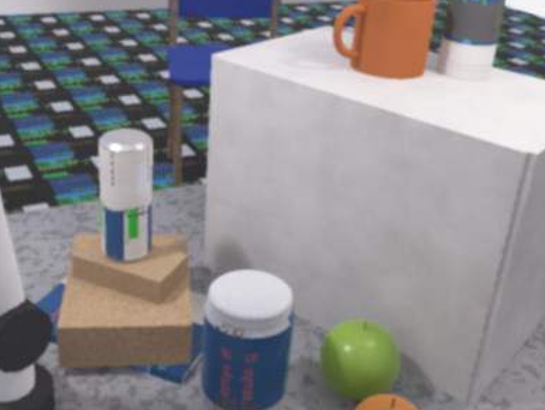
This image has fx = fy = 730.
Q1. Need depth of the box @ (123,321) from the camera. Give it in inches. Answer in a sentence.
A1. Measured from the camera, the box @ (123,321) is 28.6 inches away.

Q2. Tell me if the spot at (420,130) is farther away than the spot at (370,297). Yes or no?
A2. No

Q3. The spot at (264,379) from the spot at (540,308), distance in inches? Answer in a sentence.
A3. The straight-line distance between the spot at (264,379) and the spot at (540,308) is 14.8 inches.

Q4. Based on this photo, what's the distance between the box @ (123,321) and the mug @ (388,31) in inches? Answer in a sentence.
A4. A straight line from the box @ (123,321) to the mug @ (388,31) would be 16.0 inches long.

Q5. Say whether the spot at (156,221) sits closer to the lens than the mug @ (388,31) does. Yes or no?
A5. No

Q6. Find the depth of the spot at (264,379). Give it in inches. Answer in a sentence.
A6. The depth of the spot at (264,379) is 26.5 inches.

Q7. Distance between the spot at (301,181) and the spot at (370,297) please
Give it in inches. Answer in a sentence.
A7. From the spot at (301,181) to the spot at (370,297) it is 5.7 inches.

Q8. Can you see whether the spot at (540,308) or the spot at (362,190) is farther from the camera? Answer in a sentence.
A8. Of the spot at (540,308) and the spot at (362,190), the camera is farther from the spot at (540,308).

